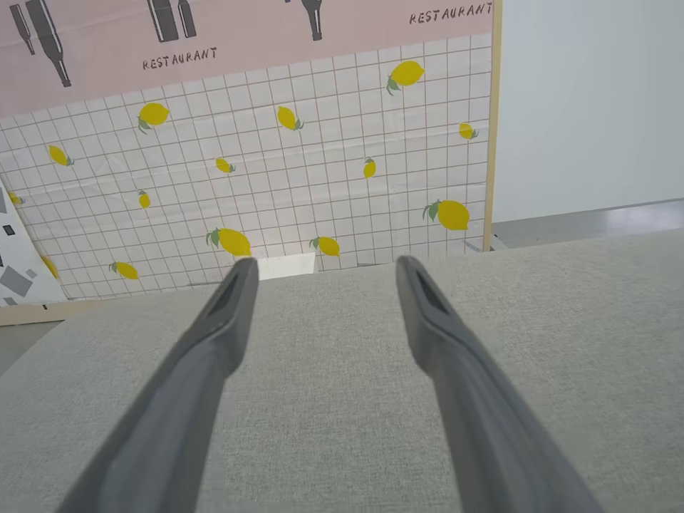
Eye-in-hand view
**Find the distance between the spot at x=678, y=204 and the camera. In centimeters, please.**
About 112.8 centimeters from the camera.

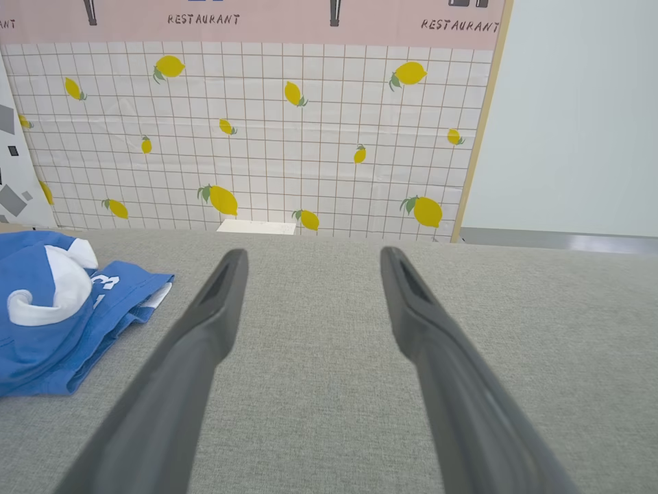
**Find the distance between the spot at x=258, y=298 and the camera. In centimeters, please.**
About 32.5 centimeters from the camera.

